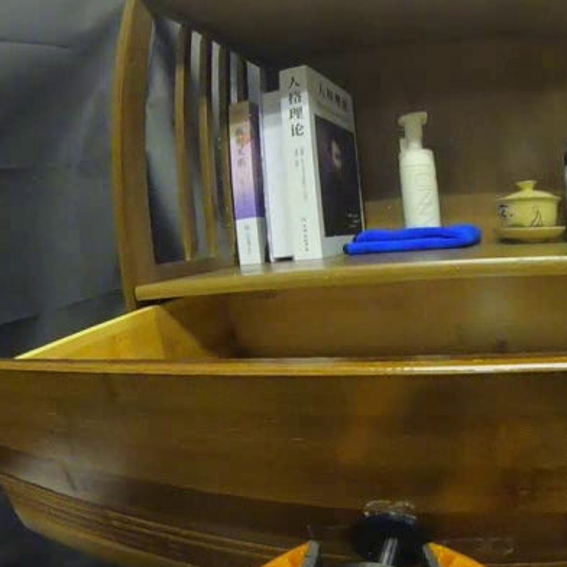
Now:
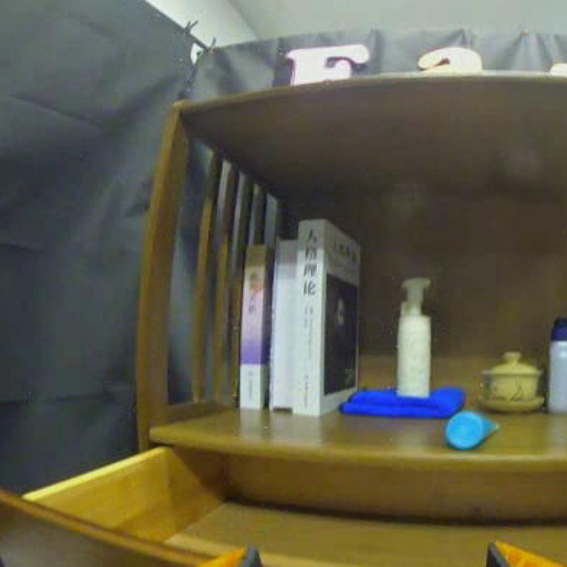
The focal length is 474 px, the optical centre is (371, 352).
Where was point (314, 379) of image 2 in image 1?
[313, 221]
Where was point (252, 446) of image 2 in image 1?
[252, 280]
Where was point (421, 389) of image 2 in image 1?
[431, 221]
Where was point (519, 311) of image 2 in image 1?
[528, 148]
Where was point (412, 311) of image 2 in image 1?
[412, 145]
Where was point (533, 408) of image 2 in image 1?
[554, 236]
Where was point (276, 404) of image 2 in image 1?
[277, 254]
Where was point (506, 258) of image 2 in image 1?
[508, 96]
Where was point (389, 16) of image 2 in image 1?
out of view
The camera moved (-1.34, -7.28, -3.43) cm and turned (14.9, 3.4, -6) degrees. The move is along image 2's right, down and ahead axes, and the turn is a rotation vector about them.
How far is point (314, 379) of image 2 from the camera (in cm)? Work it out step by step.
Match in image 1: (313, 221)
Lens distortion: too large to triangulate
Depth ~ 56.8 cm
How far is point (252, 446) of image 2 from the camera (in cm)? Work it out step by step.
Match in image 1: (252, 280)
Lens distortion: too large to triangulate
Depth ~ 39.3 cm
